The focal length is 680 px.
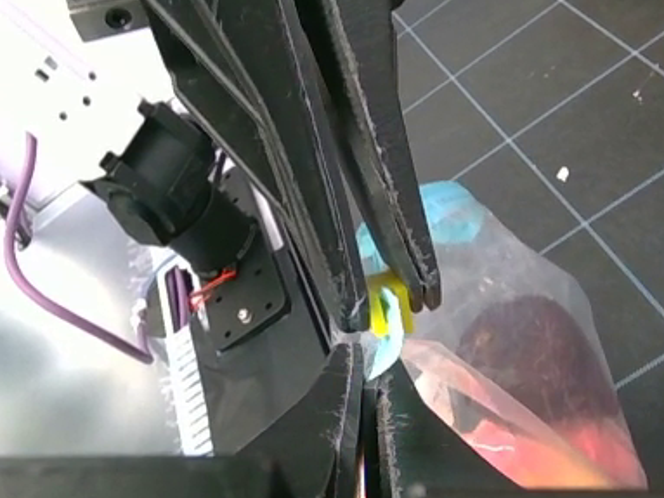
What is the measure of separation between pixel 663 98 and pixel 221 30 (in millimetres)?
415

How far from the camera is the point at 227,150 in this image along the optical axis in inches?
5.96

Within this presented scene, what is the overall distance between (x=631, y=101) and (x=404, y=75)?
21.9 cm

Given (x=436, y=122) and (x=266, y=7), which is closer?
(x=266, y=7)

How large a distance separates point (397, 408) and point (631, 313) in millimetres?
316

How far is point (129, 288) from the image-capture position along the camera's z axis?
654 millimetres

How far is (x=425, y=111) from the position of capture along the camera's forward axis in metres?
0.57

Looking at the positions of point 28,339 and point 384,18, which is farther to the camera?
point 28,339

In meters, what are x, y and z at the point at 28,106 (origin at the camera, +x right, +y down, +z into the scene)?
(-0.190, -0.089, 0.442)

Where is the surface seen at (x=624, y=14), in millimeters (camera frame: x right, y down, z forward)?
(222, -177, 505)

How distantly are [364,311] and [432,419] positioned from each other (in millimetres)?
32

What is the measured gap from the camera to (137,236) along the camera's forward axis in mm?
525

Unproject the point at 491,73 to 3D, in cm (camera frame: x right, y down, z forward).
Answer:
(13.0, -14.2, 55.0)

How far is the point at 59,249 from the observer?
77.3cm

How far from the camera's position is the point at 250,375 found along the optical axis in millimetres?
500

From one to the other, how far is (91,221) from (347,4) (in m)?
0.71

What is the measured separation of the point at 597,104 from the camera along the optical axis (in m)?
0.47

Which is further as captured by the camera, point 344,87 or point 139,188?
point 139,188

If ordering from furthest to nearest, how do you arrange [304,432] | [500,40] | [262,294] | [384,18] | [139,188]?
1. [500,40]
2. [262,294]
3. [139,188]
4. [384,18]
5. [304,432]

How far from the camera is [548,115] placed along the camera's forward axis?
0.49m

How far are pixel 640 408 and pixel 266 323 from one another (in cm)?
27.6

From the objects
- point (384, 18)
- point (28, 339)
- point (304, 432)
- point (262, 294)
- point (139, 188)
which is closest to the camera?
point (304, 432)

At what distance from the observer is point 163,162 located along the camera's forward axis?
0.49m
